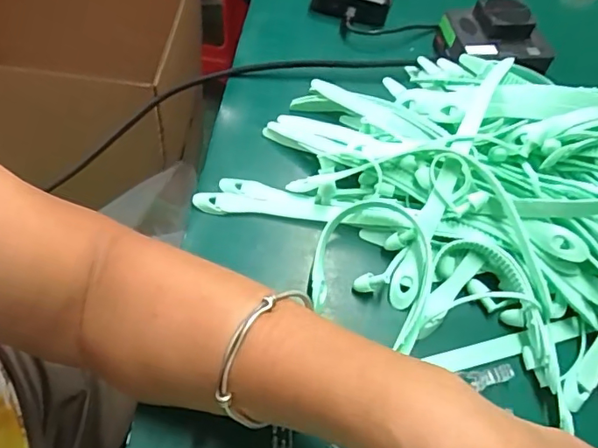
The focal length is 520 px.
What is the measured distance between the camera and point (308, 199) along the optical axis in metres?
0.365

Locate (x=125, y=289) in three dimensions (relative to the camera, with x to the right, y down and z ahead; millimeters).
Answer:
(-83, 31, 246)

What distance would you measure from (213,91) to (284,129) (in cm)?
110.0

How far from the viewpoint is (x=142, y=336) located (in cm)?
24.1

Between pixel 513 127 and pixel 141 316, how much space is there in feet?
0.905

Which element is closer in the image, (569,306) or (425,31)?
(569,306)

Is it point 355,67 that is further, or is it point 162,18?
point 162,18

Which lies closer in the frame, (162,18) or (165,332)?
(165,332)

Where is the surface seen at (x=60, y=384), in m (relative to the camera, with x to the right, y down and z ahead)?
(-0.183, 0.123, 0.389)

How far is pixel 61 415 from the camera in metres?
0.387

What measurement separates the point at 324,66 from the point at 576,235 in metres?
0.230

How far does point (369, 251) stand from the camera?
35.8 cm

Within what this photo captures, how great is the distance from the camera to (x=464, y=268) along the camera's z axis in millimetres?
341

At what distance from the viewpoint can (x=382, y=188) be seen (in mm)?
365

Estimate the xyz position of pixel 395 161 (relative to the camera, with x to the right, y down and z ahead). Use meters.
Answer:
(0.065, -0.043, 0.363)

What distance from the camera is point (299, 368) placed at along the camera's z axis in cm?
21.8

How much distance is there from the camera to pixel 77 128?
2.607 feet

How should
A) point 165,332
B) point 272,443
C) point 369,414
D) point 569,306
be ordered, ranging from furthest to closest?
point 569,306
point 272,443
point 165,332
point 369,414

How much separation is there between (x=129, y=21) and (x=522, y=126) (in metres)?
0.869

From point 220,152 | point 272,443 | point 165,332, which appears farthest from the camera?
point 220,152

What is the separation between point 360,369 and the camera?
8.39 inches

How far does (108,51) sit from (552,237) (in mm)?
991
